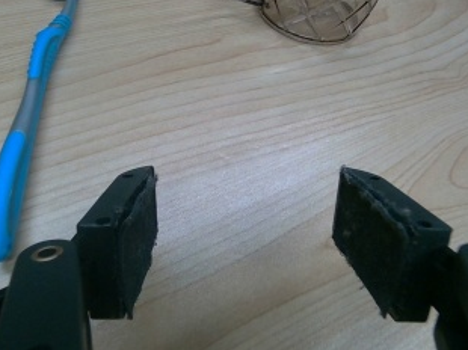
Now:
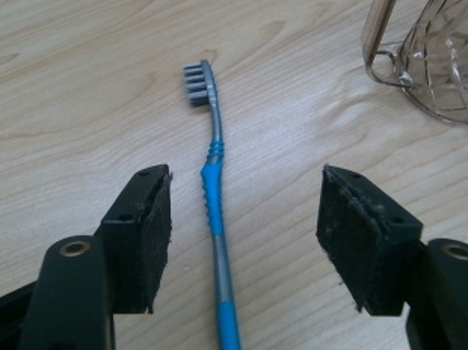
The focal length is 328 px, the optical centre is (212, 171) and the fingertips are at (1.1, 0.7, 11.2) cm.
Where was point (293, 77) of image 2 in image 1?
out of view
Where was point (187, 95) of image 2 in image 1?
out of view
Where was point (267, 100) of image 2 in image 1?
[132, 6]
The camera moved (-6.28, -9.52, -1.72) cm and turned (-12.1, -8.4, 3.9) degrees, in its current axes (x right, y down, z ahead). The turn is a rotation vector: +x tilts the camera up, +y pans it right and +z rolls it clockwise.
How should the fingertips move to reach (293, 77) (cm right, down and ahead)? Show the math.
Match in image 1: out of view, so can't triangulate
Estimated depth ≈ 20.0 cm
Right of the camera = (x − centre x) × depth / focal length = (293 − 212) × 20.0 / 328 = 4.9 cm
Down from the camera = (y − centre y) × depth / focal length = (77 − 171) × 20.0 / 328 = -5.7 cm
From the fingertips = (right, down, depth) − fingertips = (4.9, -5.7, 20.0) − (1.1, 0.7, 11.2) = (3.8, -6.4, 8.8) cm
Would closing now pinch that exact spot? no
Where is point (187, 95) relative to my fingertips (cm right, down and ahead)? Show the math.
Match in image 1: out of view, so can't triangulate
Estimated depth ≈ 19.8 cm
Right of the camera = (x − centre x) × depth / focal length = (187 − 212) × 19.8 / 328 = -1.5 cm
Down from the camera = (y − centre y) × depth / focal length = (95 − 171) × 19.8 / 328 = -4.6 cm
From the fingertips = (right, down, depth) − fingertips = (-1.5, -4.6, 19.8) − (1.1, 0.7, 11.2) = (-2.6, -5.3, 8.6) cm
Would closing now pinch that exact spot? no
